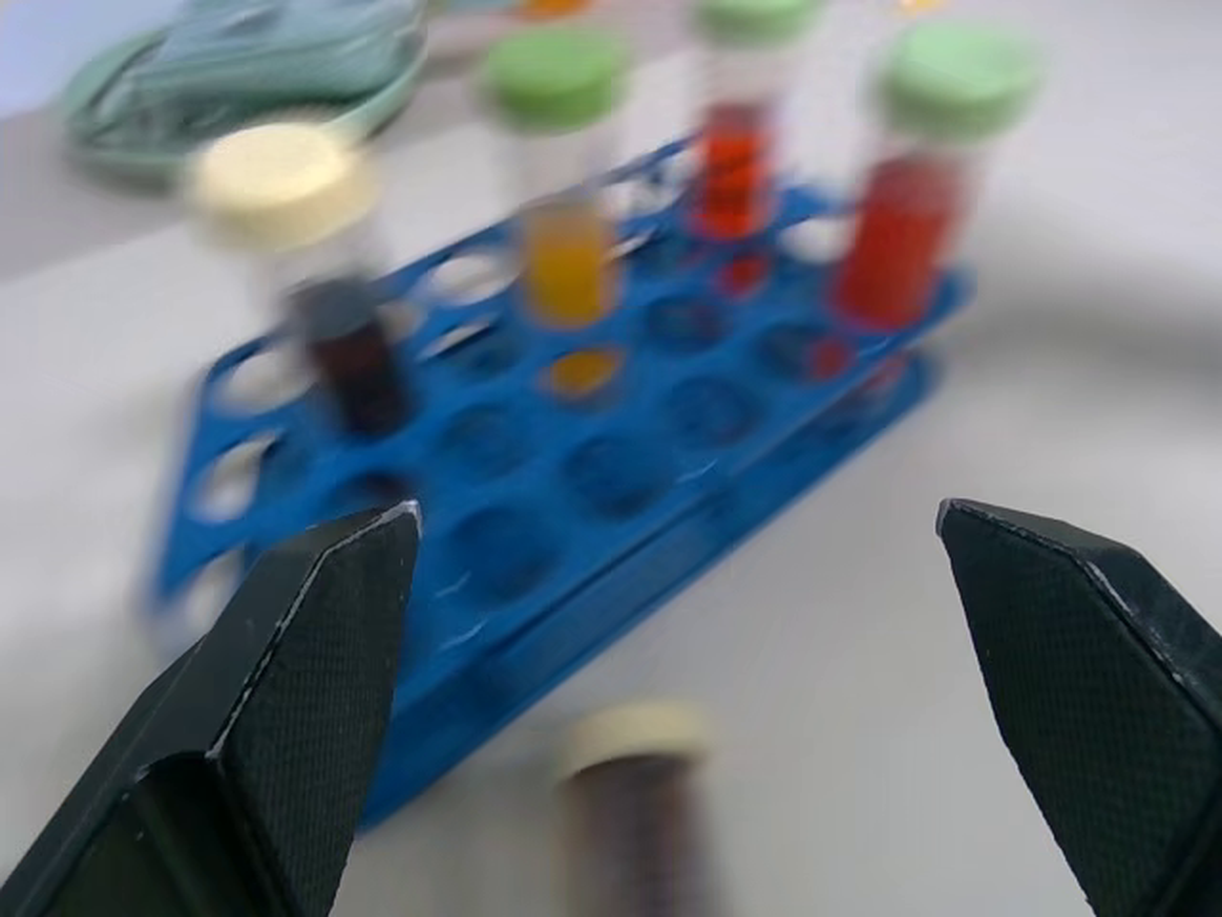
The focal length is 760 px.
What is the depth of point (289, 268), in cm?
16.9
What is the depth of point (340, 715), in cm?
7.3
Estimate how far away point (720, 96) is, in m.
0.233
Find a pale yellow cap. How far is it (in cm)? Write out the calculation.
Location: (273, 186)
Edges: (193, 205), (367, 167)
Apparent size = √((367 − 193)² + (205 − 167)²) = 178 px
True size ≈ 3.8 cm
Distance from the camera = focal length × true size ÷ apparent size = 760 × 3.8 ÷ 178 = 16.2 cm
